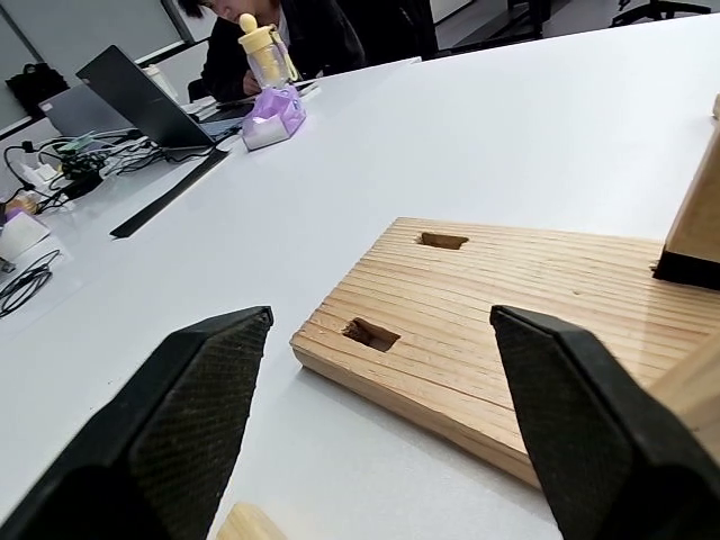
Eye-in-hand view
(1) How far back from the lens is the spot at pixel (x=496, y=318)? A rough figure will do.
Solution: 10cm
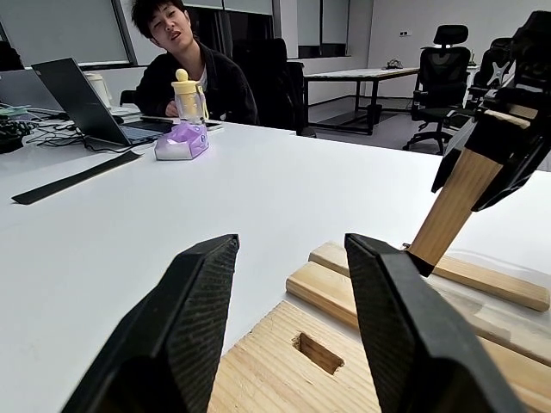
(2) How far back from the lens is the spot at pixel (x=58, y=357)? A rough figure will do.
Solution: 21cm
